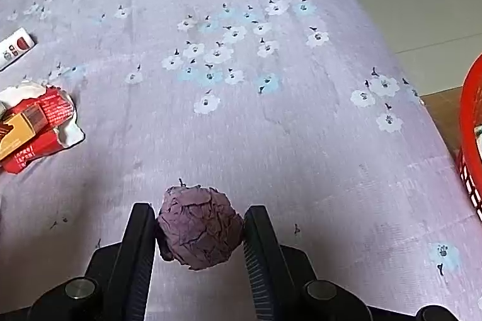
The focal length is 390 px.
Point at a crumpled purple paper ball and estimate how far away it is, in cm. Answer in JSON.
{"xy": [199, 227], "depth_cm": 11.2}
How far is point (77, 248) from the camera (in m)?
0.270
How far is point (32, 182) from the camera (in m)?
0.322
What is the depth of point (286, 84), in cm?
31.2
